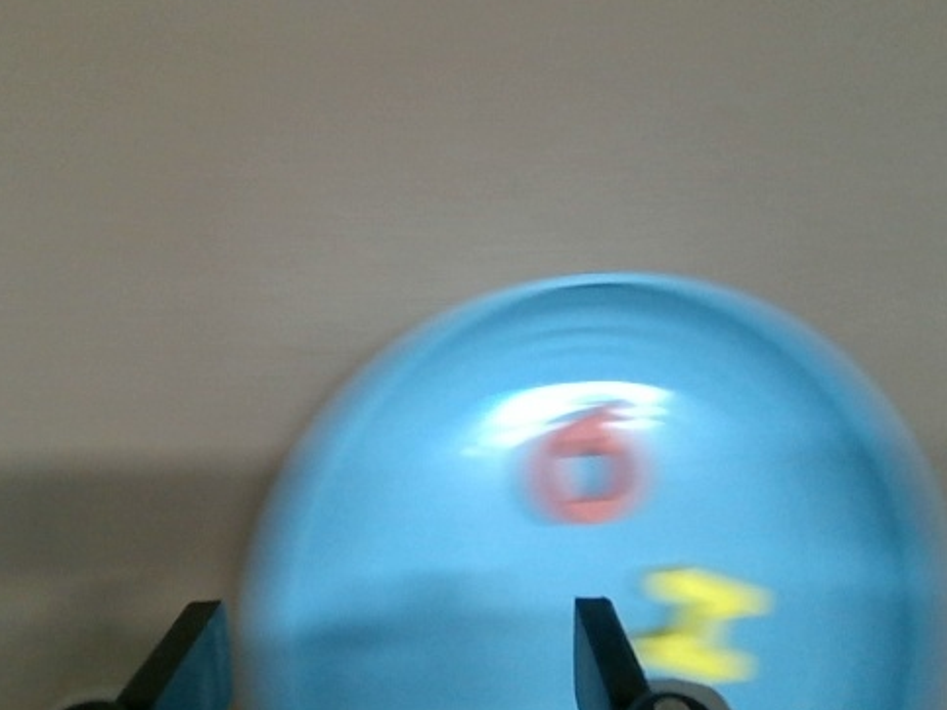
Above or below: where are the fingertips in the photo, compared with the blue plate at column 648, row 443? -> below
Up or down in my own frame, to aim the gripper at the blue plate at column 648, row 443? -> up
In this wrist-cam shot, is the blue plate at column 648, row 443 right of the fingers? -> yep
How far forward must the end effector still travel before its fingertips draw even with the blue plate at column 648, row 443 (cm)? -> 6.8 cm
